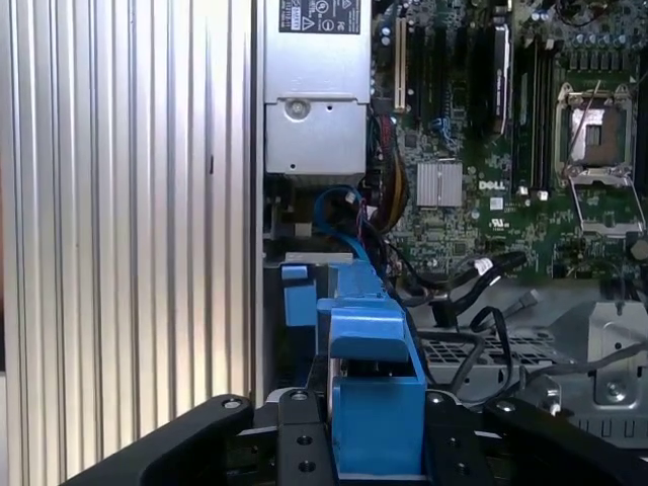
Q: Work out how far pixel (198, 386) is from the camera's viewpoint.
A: 42 centimeters
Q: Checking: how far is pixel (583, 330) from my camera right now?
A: 33 centimeters
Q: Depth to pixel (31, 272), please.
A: 41 centimeters
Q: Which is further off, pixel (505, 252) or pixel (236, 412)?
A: pixel (505, 252)
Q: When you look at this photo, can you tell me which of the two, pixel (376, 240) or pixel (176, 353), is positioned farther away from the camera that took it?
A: pixel (176, 353)
